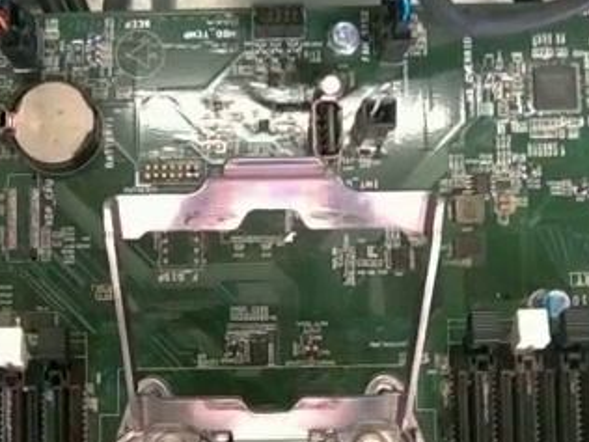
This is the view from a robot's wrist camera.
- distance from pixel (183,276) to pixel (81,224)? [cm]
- About 3 centimetres apart.
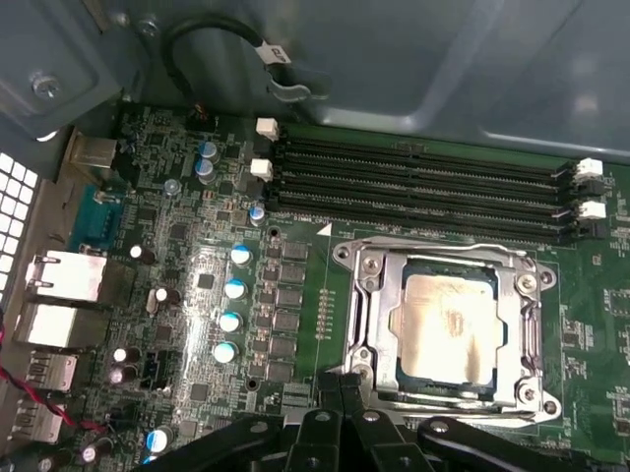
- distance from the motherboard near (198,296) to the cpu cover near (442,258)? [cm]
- About 11 centimetres apart.
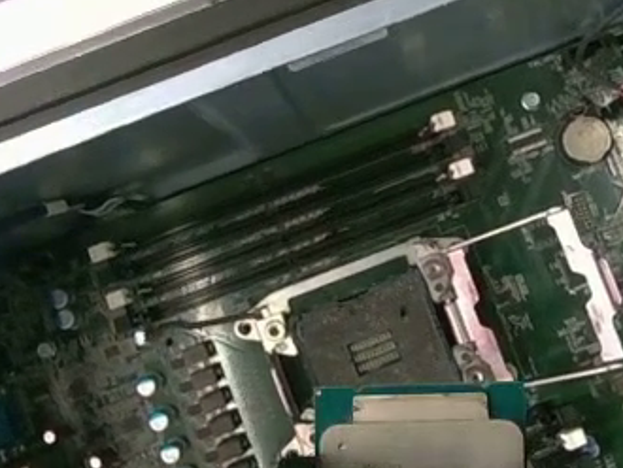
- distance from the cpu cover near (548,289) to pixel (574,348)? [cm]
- About 3 centimetres apart.
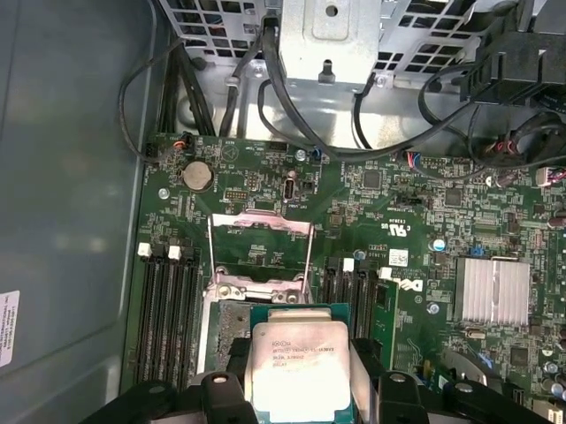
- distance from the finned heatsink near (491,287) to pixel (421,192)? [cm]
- About 8 centimetres apart.
